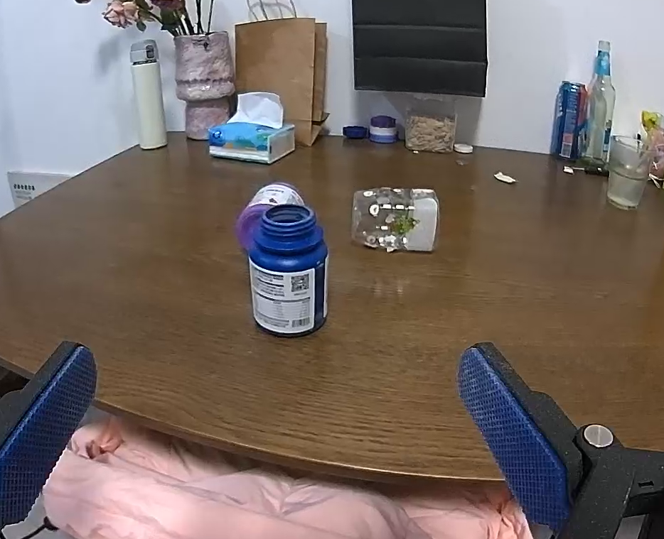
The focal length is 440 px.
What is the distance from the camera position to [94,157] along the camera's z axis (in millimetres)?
1112

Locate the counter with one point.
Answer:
[497,338]

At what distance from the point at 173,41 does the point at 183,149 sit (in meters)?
0.246

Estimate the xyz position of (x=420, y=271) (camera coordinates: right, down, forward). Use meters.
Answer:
(0.091, 0.003, 0.445)

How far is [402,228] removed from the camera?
0.458 meters

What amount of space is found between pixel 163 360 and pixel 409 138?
2.171 ft

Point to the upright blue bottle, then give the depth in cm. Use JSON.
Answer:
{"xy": [288, 278], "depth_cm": 32.4}

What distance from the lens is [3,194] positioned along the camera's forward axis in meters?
1.271

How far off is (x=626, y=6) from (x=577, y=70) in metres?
0.199

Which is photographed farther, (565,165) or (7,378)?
(565,165)

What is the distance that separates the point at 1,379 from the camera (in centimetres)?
44.6

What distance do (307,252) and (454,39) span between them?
22.45 inches

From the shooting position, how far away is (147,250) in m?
0.470

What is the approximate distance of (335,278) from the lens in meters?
0.433

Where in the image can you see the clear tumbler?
(394, 221)

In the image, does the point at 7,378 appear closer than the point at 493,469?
No

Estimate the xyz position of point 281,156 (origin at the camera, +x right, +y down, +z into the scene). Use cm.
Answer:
(-9.0, -20.5, 77.3)

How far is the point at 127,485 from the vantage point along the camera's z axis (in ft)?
0.933

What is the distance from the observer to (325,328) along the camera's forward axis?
366 mm

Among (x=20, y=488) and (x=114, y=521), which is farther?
(x=114, y=521)
